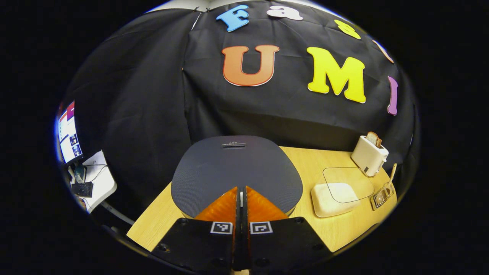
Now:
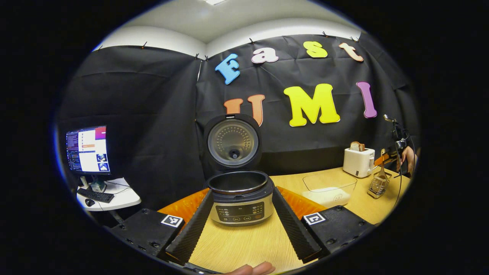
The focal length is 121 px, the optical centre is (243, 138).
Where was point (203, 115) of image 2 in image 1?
[193, 63]
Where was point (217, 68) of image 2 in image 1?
[219, 17]
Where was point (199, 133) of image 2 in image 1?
[186, 84]
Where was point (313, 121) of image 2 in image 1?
[336, 92]
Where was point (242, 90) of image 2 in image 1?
[249, 39]
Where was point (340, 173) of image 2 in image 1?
[348, 161]
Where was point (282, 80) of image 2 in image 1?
[305, 38]
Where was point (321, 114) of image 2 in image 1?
[347, 87]
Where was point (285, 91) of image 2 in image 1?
[308, 50]
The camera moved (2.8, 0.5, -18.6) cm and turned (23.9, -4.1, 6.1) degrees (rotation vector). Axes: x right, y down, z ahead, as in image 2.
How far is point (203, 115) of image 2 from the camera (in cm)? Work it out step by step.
In image 1: (193, 63)
Lens distortion: too large to triangulate
Estimated depth ~ 90.1 cm
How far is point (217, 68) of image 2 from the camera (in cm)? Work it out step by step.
In image 1: (219, 17)
Lens distortion: too large to triangulate
Estimated depth ~ 91.6 cm
